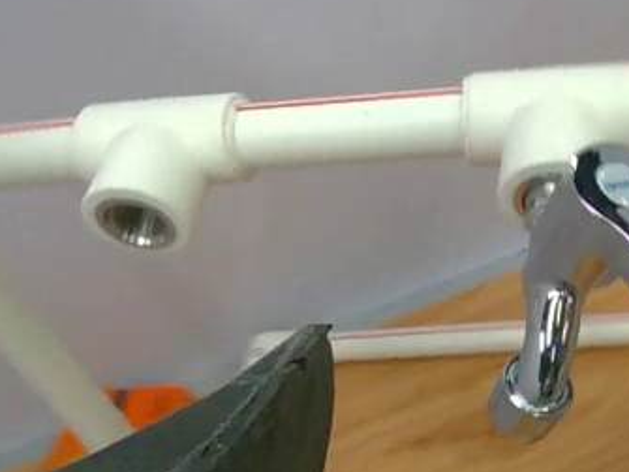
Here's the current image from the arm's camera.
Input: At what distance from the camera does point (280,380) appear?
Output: 0.117 meters
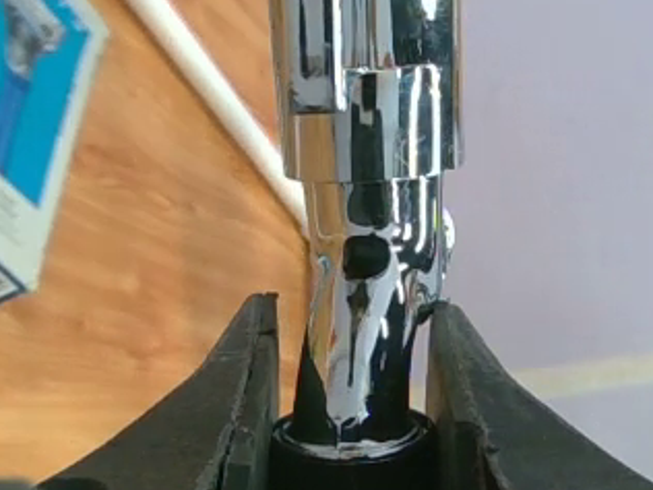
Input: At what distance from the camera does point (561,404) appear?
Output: 0.871 meters
